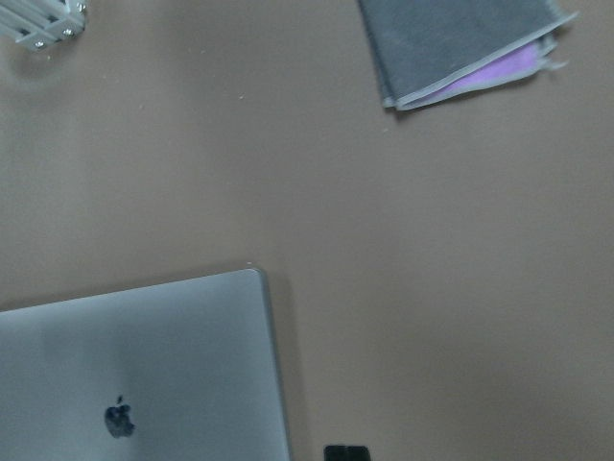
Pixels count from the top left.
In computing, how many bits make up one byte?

Eight bits

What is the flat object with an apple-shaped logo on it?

A closed laptop

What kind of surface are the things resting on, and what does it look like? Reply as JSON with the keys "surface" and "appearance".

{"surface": "flat tabletop", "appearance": "plain, smooth, brownish grey"}

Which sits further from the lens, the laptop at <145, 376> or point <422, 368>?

The laptop at <145, 376> is deeper.

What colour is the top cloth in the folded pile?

Dark grey

